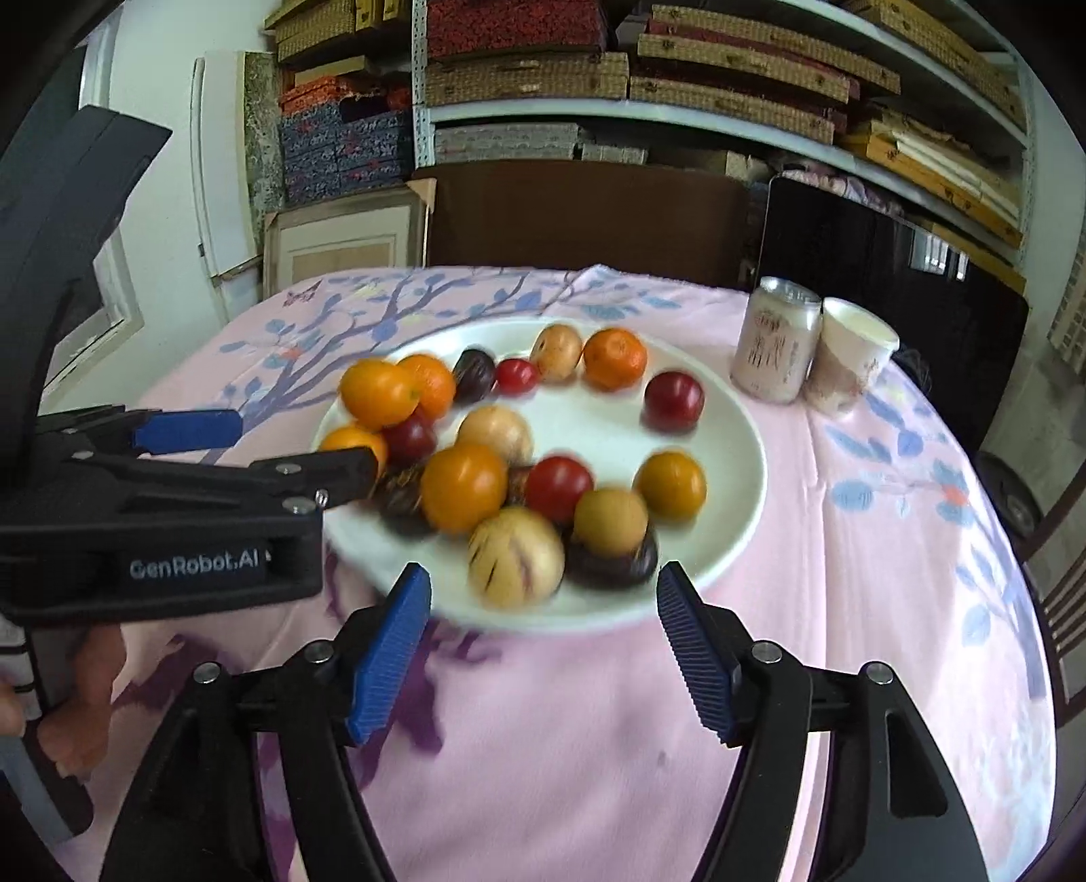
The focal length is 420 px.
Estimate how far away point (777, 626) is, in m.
0.17
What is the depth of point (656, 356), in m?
0.29
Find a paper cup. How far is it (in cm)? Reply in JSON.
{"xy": [857, 344], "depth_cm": 23.9}
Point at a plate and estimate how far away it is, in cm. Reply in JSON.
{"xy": [597, 427], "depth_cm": 27.1}
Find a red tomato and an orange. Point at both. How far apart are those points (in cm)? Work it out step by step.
Red tomato: pixel (518, 374), depth ≈ 27.4 cm
Orange: pixel (616, 359), depth ≈ 27.8 cm
Offset in the image plane ≈ 6.8 cm
Depth offset = 27.8 - 27.4 = 0.4 cm
Distance = √(offset in the image plane² + depth offset²) = √(6.8² + 0.4²) = 6.8 cm
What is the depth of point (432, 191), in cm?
92.7
